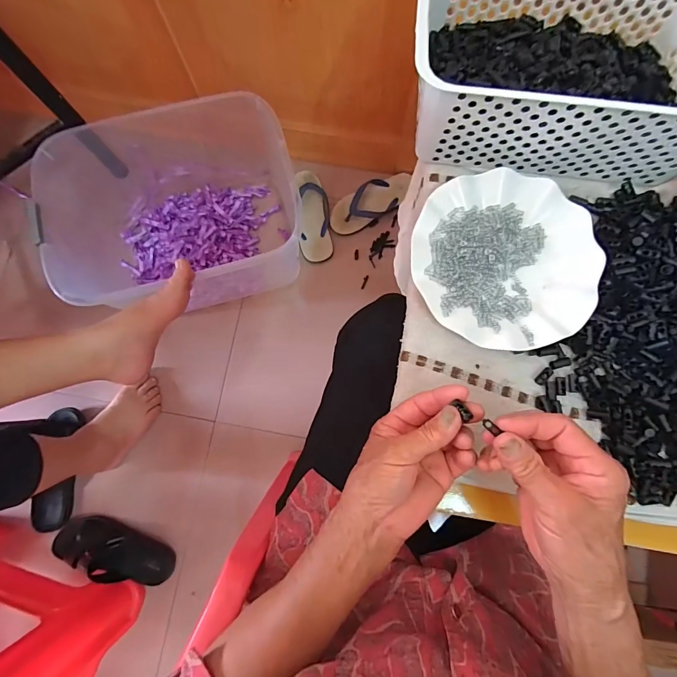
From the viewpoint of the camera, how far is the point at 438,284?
1.213ft

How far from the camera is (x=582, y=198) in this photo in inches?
15.61

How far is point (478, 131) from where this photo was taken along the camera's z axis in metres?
0.349

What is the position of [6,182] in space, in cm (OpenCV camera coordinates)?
(-81.2, -38.3, 90.5)

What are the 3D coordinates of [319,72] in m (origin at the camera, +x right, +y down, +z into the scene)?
(-0.036, -0.504, 0.700)

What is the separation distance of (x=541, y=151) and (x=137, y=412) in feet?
2.827

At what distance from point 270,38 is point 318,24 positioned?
0.330 ft

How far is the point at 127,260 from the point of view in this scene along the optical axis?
35.29 inches

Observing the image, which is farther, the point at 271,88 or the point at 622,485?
the point at 271,88

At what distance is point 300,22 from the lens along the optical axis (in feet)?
1.967

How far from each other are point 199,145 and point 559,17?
2.655 feet

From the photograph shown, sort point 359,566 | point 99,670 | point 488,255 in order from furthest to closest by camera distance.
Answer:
point 99,670, point 488,255, point 359,566

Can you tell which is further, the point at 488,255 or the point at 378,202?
the point at 378,202

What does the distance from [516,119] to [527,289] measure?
15.6 cm

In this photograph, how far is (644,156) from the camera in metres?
0.353

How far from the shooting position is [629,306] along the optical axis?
14.01 inches

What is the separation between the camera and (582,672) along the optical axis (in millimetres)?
264

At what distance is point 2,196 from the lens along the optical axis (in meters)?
0.946

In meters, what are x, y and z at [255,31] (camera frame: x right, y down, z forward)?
(-0.145, -0.537, 0.646)

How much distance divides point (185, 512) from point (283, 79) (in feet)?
3.048

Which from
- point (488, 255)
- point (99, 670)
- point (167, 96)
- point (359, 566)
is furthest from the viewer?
point (167, 96)

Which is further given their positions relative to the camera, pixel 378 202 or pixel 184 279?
pixel 378 202

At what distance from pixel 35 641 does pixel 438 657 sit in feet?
2.261
